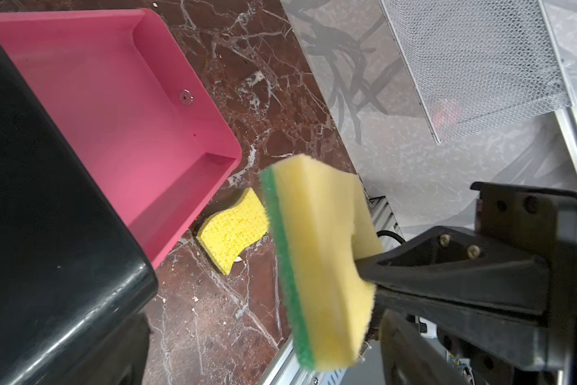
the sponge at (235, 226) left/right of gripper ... Left
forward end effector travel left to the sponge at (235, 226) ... 261 mm
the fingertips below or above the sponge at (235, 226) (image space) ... Below
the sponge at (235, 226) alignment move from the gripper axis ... 39 mm left / 165 mm down
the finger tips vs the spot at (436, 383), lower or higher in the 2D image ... Higher
